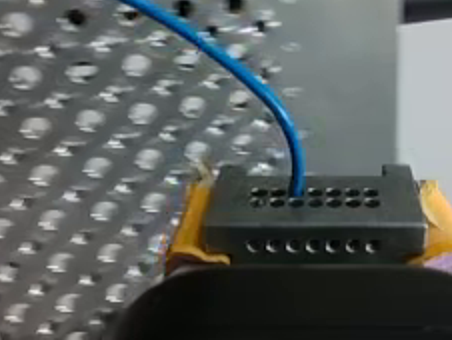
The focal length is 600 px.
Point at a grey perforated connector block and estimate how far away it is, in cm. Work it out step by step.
Position in the image: (353, 223)
Edges: (207, 215), (423, 215)
Size in the image = 423 - 207 = 216 px
Physical size ≈ 3.9 cm
Depth = focal length * physical size / size in the image = 600 * 3.9 / 216 = 10.8 cm
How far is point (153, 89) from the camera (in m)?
0.24
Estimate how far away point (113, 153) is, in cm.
24.5
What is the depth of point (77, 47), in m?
0.23
